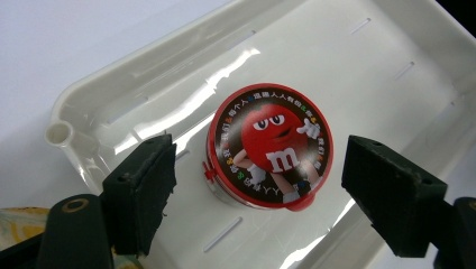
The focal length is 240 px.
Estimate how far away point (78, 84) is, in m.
0.155
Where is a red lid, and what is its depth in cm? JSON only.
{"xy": [269, 145], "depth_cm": 12.0}
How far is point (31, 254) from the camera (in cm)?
6.1
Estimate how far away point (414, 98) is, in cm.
23.8
